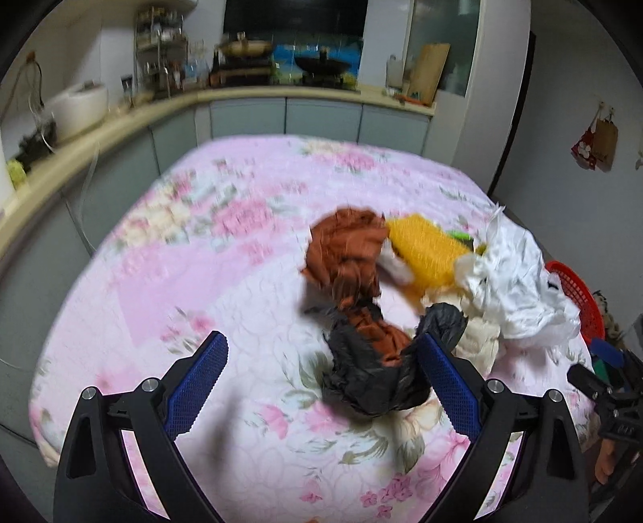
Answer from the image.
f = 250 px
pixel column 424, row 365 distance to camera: 99 millimetres
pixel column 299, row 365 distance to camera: 169 millimetres
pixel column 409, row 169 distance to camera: 464 millimetres
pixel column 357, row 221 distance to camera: 199 millimetres
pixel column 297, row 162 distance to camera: 419 millimetres
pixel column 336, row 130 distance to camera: 1080 millimetres
